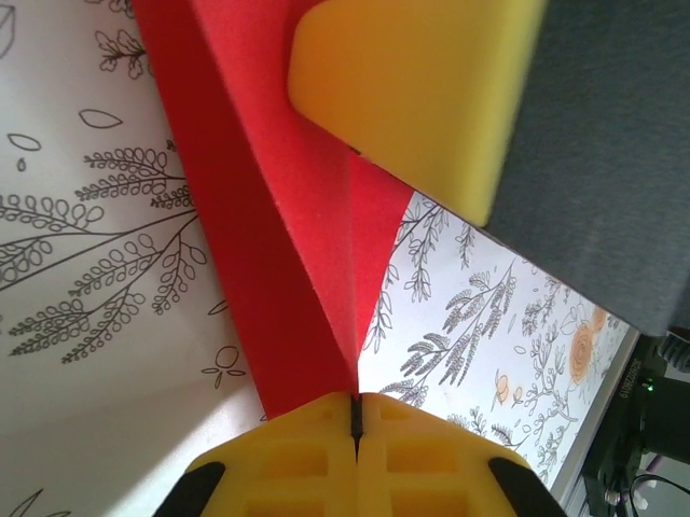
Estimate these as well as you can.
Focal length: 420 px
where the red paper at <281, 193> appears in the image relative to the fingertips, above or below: above
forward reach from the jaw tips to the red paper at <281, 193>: 0.7 centimeters
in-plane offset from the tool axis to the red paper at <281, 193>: 1.4 centimeters to the left, 4.8 centimeters up
